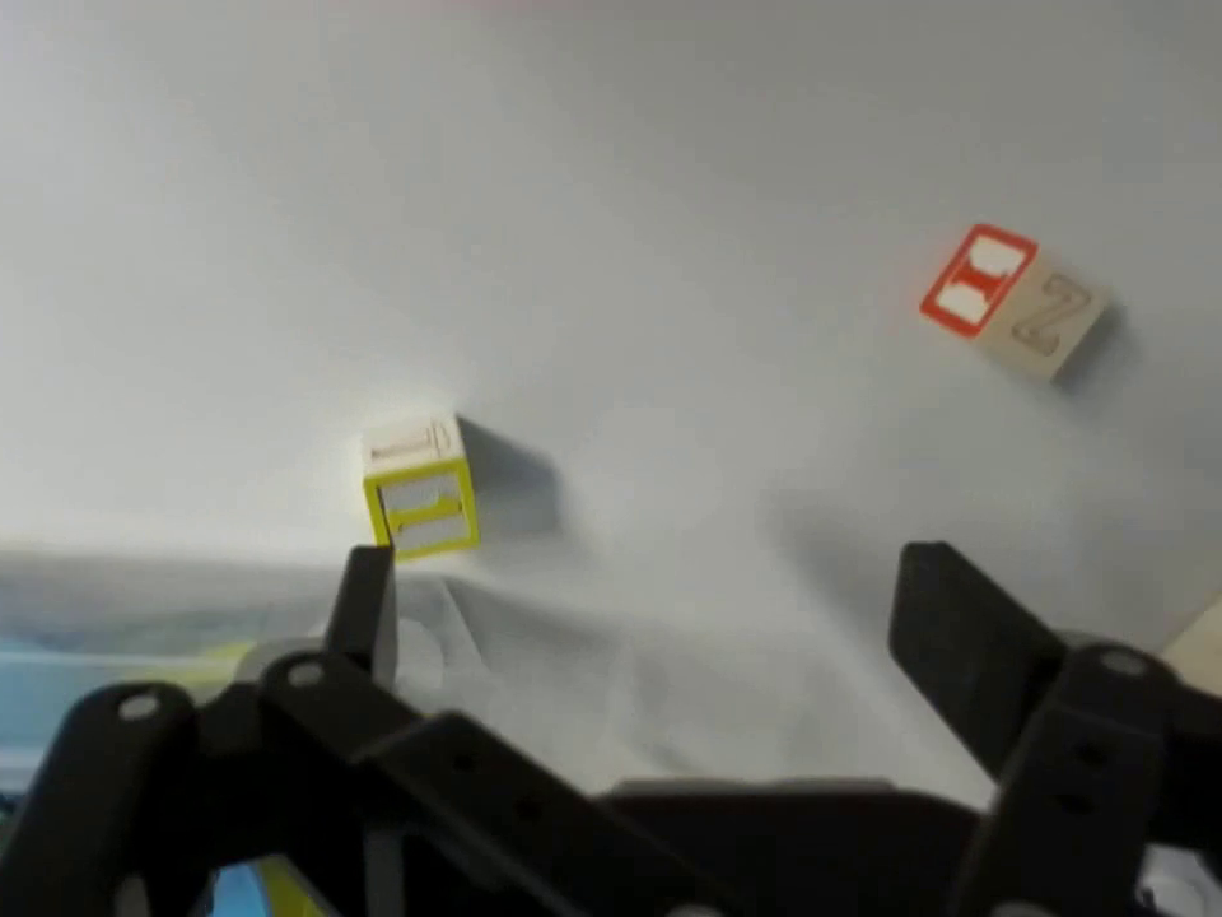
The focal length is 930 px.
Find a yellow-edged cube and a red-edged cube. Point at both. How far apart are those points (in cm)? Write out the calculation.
Yellow-edged cube: at (423, 488), depth ~ 26.3 cm
Red-edged cube: at (1012, 301), depth ~ 26.0 cm
Gap in the image plane ~ 17.2 cm
Depth gap = 26.3 - 26.0 = 0.3 cm
Total distance = sqrt(gap in the image plane**2 + depth gap**2) = sqrt(17.2**2 + 0.3**2) = 17.2 cm
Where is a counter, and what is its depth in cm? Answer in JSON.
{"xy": [164, 293], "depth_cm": 26.0}
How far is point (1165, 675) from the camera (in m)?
0.114
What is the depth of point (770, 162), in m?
0.264
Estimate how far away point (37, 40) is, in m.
0.229
